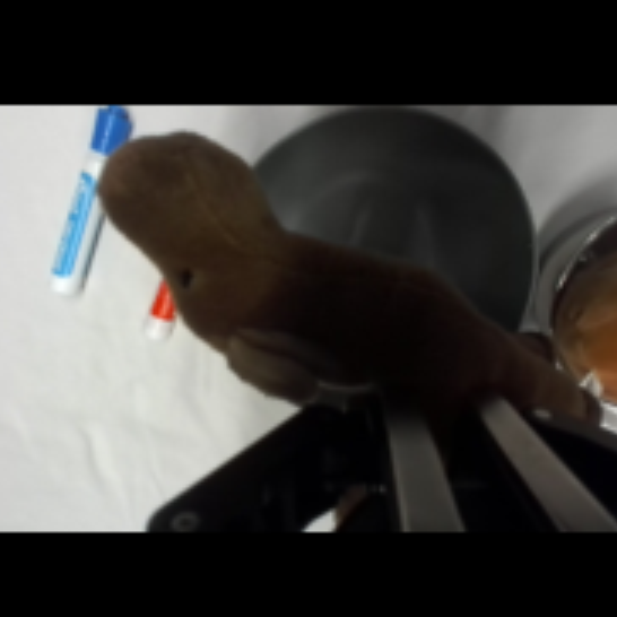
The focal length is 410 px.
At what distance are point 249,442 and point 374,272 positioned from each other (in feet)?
0.814

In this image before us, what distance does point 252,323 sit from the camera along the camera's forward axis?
11.4 cm

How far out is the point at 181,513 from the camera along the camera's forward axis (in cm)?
7.8

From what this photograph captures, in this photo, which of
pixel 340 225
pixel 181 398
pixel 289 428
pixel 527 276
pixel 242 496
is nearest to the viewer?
pixel 242 496

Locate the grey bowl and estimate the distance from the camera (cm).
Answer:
(408, 184), 26.4 cm

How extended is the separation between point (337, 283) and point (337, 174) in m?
0.169

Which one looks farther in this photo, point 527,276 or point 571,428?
point 527,276

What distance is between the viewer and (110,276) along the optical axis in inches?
11.42

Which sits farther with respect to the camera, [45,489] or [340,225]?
[45,489]

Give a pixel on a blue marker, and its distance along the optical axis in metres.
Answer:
[86,194], 0.263 metres

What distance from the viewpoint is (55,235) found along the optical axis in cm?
28.4

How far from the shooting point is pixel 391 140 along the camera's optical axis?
24.4 centimetres

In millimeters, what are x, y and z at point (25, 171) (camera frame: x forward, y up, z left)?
(274, 88, 182)

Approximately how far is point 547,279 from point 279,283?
22.4 centimetres

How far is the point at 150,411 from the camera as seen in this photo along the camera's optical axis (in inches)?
12.47

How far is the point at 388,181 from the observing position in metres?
0.264

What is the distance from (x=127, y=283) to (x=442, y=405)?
0.805 feet

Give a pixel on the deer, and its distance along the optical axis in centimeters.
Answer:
(316,296), 11.3 centimeters

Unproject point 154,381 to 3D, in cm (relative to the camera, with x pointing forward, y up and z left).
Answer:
(31.0, -5.5, 11.5)

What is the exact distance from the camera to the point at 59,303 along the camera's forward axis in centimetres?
29.6
